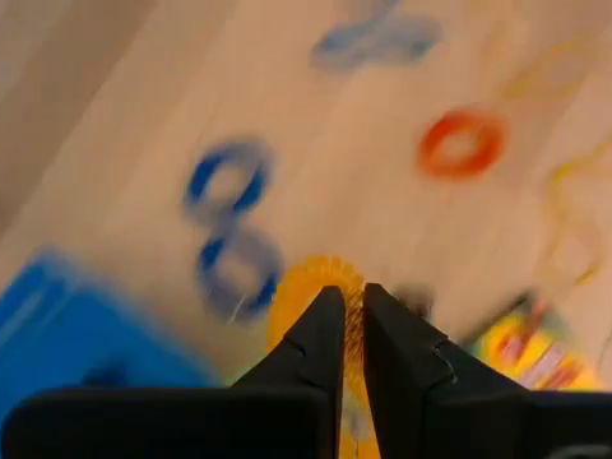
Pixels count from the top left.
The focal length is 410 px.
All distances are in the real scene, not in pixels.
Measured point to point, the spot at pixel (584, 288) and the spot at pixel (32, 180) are 37 cm apart.
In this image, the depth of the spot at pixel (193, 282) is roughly 26 cm.
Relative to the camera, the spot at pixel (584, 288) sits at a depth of 27 cm.
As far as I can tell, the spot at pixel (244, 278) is 26 cm from the camera.
